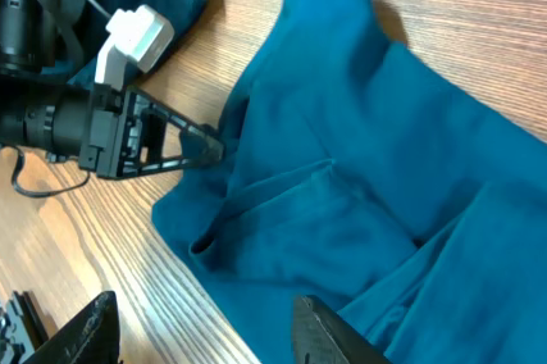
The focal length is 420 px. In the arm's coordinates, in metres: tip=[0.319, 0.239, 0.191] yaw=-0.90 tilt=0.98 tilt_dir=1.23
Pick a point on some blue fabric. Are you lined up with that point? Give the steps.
Blue fabric: at (386, 204)
Going straight down, the gripper lands at: (419, 316)
Gap right in the picture ~ -0.013 m
Gap up in the picture ~ 0.068 m
Picture right, in the arm's axes = (cos(yaw), sin(yaw)) = (cos(-0.90), sin(-0.90)) = (0.622, -0.783)
Picture up, in the arm's axes = (-sin(yaw), cos(yaw)) = (0.783, 0.622)
Move = gap right * picture right + gap up * picture up = -0.013 * (0.622, -0.783) + 0.068 * (0.783, 0.622) = (0.045, 0.052) m
Goal = tip + move = (0.319, 0.239) + (0.045, 0.052) = (0.364, 0.291) m
Length of the move = sqrt(0.045**2 + 0.052**2) = 0.069 m
Lined up (within 0.02 m)? 0.069 >= 0.02, so no
